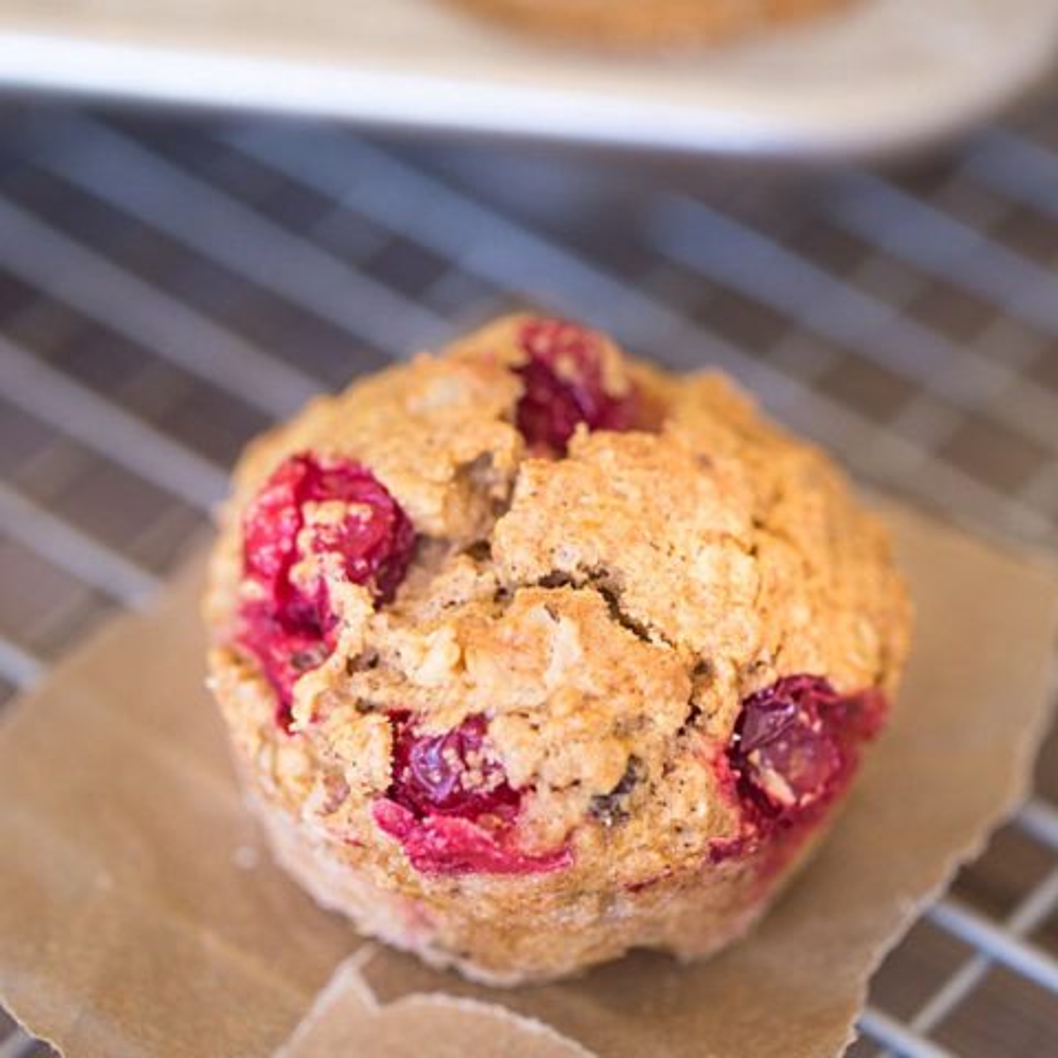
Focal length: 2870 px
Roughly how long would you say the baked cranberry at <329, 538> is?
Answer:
2.5 cm.
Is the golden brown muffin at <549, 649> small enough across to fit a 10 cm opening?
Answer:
Yes.
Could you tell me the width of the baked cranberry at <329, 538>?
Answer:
1.6 cm.
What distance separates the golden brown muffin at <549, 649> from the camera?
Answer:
26.6 cm.
